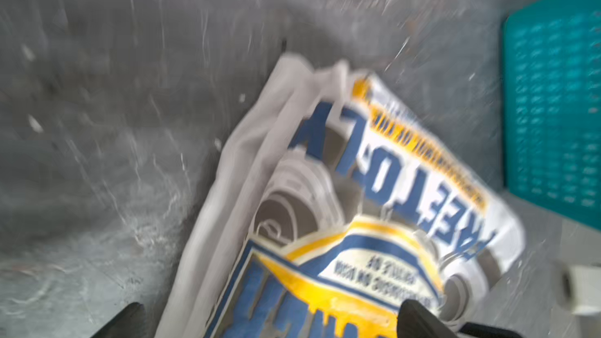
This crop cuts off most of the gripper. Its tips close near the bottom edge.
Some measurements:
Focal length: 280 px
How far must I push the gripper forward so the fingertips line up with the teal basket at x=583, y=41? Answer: 184 millimeters
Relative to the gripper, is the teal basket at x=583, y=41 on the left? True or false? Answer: false
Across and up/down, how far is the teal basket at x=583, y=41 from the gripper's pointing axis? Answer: right 263 millimeters; up 71 millimeters
